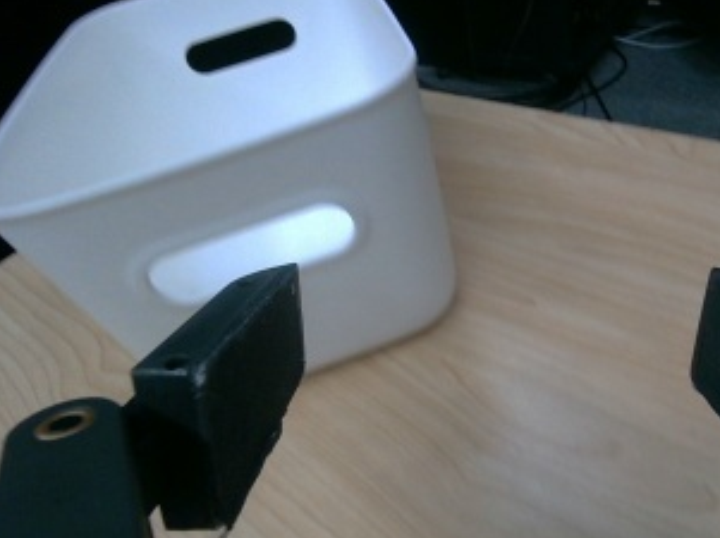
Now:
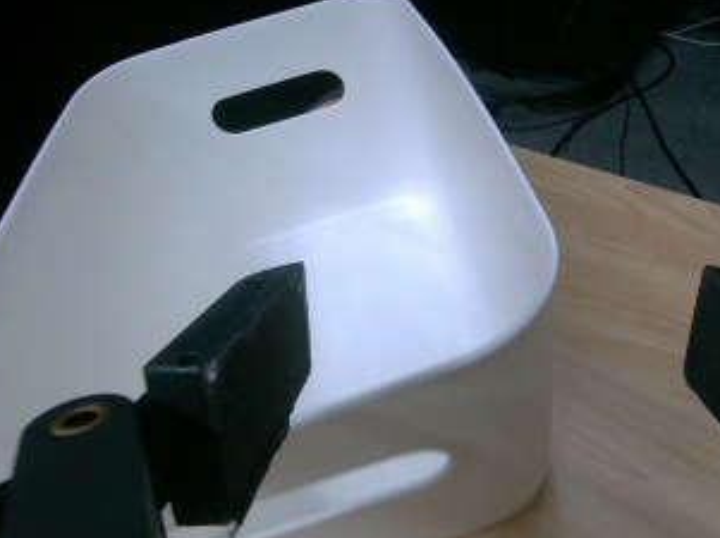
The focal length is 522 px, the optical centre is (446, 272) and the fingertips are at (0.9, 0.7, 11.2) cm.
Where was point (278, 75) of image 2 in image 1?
[240, 20]
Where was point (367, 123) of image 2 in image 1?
[315, 68]
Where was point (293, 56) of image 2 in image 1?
[250, 4]
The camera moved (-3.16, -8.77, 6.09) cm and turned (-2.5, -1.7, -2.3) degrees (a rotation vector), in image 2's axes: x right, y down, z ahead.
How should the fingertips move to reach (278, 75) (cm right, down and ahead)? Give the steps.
Match in image 1: (240, 20)
Lens distortion: small
With the camera's turn undone = (240, 20) rotated by (2.5, 1.7, 2.3) degrees = (264, -14)
Shift in y = -14 - 75 = -89 px
Pixels from centre = -14 - 272 = -286 px
Depth = (focal length * move down - pixels from centre * move ahead) / shift = (522 * (-8.77) - (-286) * 6.09) / (-89) = (-4577.94 - (-1741.74)) / (-89) = -2836.2 / (-89) = 31.9 cm
Right of the camera = (x - centre x) * depth / focal length = (278 - 446) * 31.9 / 522 = -10.3 cm
Down from the camera = (y - centre y) * depth / focal length = (75 - 272) * 31.9 / 522 = -12.0 cm
From the fingertips = (right, down, depth) - fingertips = (-10.3, -12.0, 31.9) - (0.9, 0.7, 11.2) = (-11.2, -12.7, 20.7) cm
Is that point where the fingertips would close? no
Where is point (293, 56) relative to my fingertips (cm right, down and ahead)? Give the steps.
Match in image 1: (250, 4)
Lens distortion: small
With the camera's turn undone = (250, 4) rotated by (2.5, 1.7, 2.3) degrees = (274, -30)
Shift in y = -30 - 56 = -86 px
Pixels from centre = -30 - 272 = -302 px
Depth = (focal length * move down - pixels from centre * move ahead) / shift = (522 * (-8.77) - (-302) * 6.09) / (-86) = (-4577.94 - (-1839.18)) / (-86) = -2738.76 / (-86) = 31.8 cm
Right of the camera = (x - centre x) * depth / focal length = (293 - 446) * 31.8 / 522 = -9.3 cm
Down from the camera = (y - centre y) * depth / focal length = (56 - 272) * 31.8 / 522 = -13.2 cm
From the fingertips = (right, down, depth) - fingertips = (-9.3, -13.2, 31.8) - (0.9, 0.7, 11.2) = (-10.2, -13.9, 20.6) cm
Is that point where the fingertips would close? no
